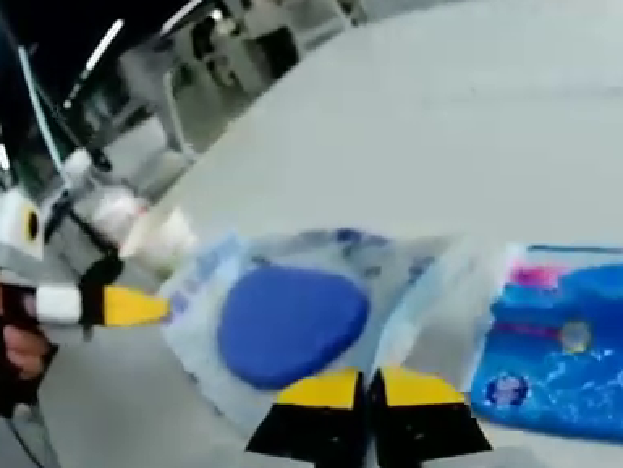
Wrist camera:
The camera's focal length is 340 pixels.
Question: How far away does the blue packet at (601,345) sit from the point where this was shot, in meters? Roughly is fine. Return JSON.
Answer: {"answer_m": 0.11}

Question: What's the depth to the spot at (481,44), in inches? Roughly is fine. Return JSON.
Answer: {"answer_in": 17}

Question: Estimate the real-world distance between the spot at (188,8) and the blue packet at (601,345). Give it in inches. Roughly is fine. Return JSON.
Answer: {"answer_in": 189}

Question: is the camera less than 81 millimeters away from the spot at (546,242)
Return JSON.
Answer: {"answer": false}

